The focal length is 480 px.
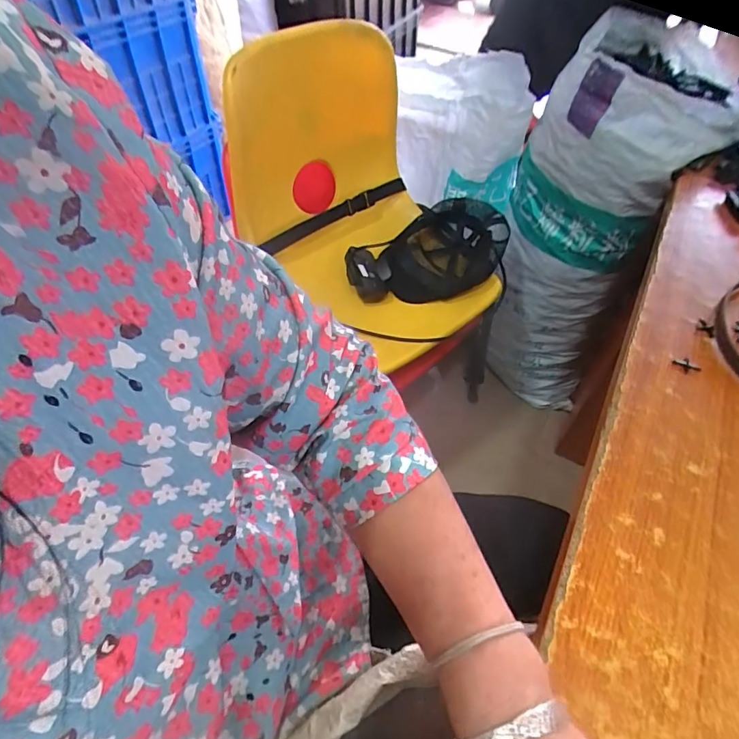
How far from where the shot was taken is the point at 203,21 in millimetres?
1462

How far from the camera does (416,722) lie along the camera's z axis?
1.385 feet

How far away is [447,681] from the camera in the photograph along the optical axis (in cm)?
25.0

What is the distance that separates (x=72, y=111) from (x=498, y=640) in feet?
0.942

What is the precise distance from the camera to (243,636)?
31.8cm

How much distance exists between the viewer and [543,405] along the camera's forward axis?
1149 mm

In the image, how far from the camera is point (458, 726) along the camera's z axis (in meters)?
0.240

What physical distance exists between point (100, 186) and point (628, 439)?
410 mm

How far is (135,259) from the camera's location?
0.503 feet

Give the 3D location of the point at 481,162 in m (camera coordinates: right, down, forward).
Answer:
(0.206, -0.379, 0.858)

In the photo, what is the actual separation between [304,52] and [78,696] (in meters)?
0.760

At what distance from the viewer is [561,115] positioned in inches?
29.24

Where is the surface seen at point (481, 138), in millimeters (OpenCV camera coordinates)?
(207, -427, 866)

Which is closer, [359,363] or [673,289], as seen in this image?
[359,363]

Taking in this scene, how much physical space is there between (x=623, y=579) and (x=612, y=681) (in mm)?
64

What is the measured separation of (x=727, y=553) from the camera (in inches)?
13.48

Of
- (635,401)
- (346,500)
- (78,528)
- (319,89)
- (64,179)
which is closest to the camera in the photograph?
(64,179)

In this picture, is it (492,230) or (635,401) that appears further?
(492,230)

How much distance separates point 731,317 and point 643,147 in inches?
12.75

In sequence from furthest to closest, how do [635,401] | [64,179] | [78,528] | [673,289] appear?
1. [673,289]
2. [635,401]
3. [78,528]
4. [64,179]

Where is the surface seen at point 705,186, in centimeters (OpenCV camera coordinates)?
(48.6, -26.5, 67.4)

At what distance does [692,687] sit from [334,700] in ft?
0.762

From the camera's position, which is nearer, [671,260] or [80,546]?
[80,546]
